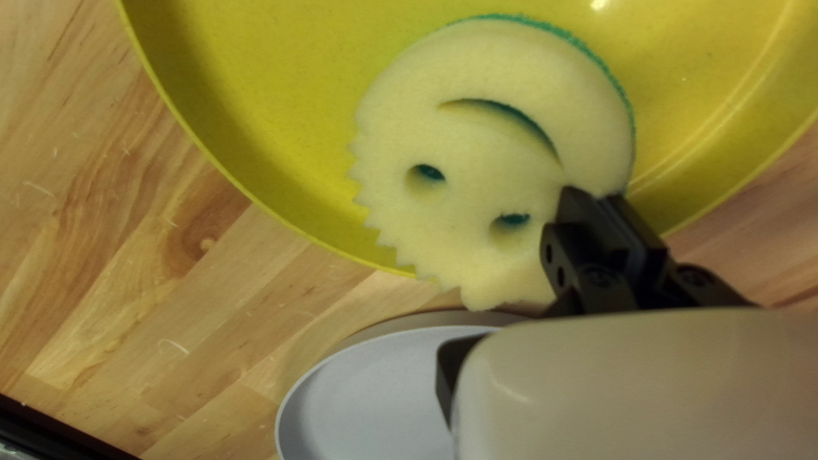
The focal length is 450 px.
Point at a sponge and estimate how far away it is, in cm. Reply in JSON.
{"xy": [477, 153], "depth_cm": 14.6}
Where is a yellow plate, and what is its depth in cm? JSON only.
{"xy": [255, 102], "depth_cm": 18.9}
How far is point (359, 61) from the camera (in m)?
0.18
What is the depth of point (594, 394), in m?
0.07
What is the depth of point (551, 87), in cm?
13.0
